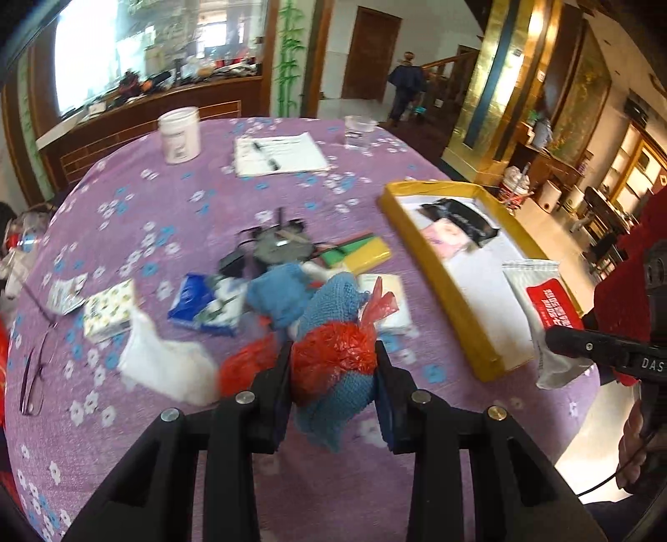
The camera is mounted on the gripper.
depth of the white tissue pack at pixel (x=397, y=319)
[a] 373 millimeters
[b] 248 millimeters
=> b
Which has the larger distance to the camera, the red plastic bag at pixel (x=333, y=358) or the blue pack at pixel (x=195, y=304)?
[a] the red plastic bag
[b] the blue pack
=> b
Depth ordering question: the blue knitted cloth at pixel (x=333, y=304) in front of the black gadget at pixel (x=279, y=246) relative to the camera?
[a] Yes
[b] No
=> a
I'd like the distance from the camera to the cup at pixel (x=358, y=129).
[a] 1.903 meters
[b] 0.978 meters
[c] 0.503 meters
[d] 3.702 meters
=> c
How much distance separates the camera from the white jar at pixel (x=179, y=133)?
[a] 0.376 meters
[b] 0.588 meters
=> a
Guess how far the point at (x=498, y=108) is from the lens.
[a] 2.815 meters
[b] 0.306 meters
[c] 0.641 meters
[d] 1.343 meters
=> d
